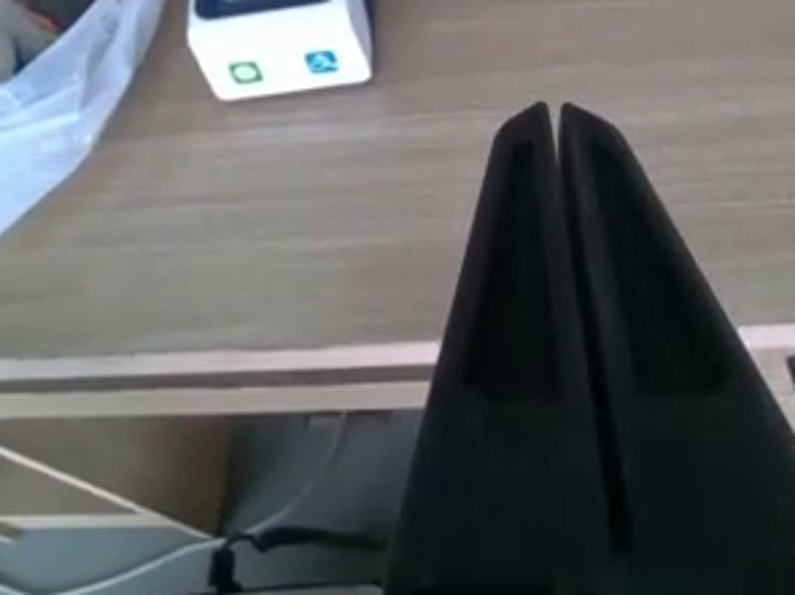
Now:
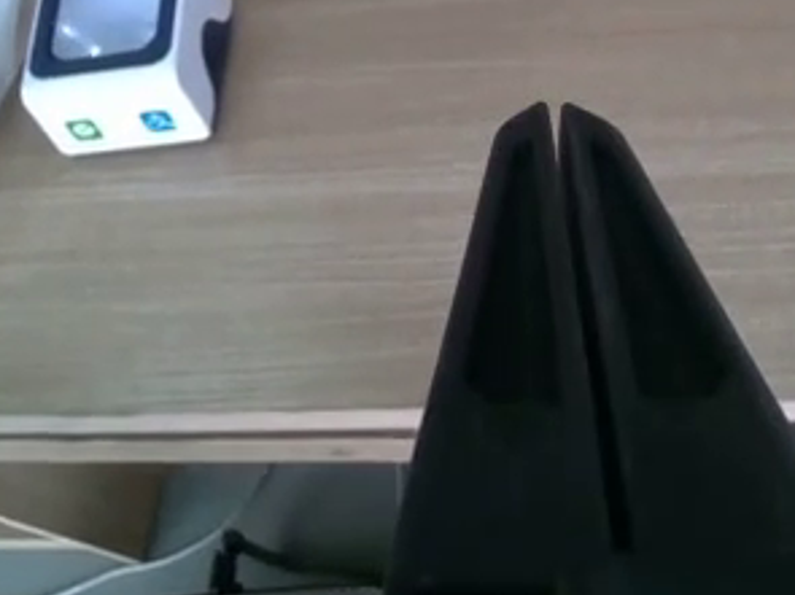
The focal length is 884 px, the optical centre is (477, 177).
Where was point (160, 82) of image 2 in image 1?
[330, 20]
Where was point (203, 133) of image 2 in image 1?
[365, 74]
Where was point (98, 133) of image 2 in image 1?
[259, 75]
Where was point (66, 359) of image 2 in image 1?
[253, 293]
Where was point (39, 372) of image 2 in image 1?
[227, 306]
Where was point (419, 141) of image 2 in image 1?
[584, 78]
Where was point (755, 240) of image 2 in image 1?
out of view
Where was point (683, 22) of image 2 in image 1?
out of view
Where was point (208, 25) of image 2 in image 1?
out of view
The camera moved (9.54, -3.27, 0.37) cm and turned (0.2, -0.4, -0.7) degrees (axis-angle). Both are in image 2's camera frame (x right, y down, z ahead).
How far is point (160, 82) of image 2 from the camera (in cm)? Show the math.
Match in image 1: (330, 20)
Lens distortion: small
Corrected for the turn = (330, 20) rotated by (-0.2, 0.4, 0.7) degrees = (338, 22)
Disparity in x = 338 − 160 = 178 px
Pixels from centre = 338 − 477 = -139 px
Depth = (focal length × move right − pixels from centre × move ahead) ÷ disparity = (884 × 9.54 − (-139) × 0.37) ÷ 178 = (8433.36 − (-51.43)) ÷ 178 = 8484.79 ÷ 178 = 47.7 cm
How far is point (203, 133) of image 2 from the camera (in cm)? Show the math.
Match in image 1: (365, 74)
Lens distortion: small
Corrected for the turn = (365, 74) rotated by (-0.2, 0.4, 0.7) degrees = (373, 76)
Disparity in x = 373 − 203 = 170 px
Pixels from centre = 373 − 477 = -104 px
Depth = (focal length × move right − pixels from centre × move ahead) ÷ disparity = (884 × 9.54 − (-104) × 0.37) ÷ 170 = (8433.36 − (-38.48)) ÷ 170 = 8471.84 ÷ 170 = 49.8 cm
